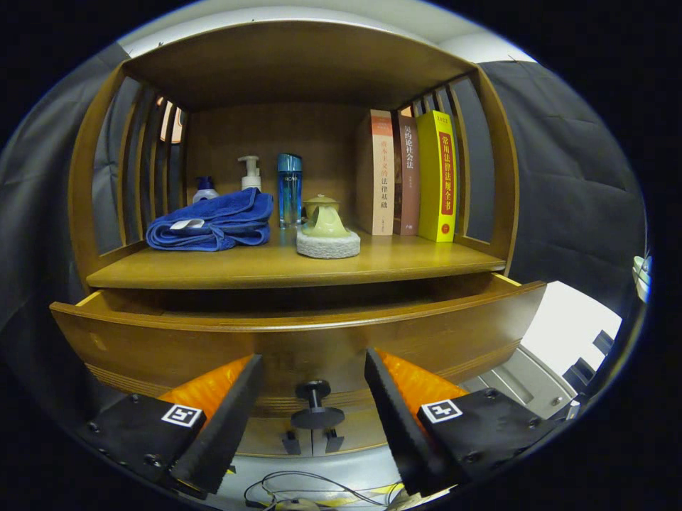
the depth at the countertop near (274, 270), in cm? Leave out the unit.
21.7

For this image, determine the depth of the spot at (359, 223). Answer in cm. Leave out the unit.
51.5

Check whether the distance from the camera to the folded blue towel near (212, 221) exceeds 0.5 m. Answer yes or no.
no

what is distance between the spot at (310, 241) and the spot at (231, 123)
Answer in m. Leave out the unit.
0.454

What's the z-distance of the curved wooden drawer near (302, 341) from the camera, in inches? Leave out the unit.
5.1

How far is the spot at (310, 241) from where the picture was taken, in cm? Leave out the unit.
25.3

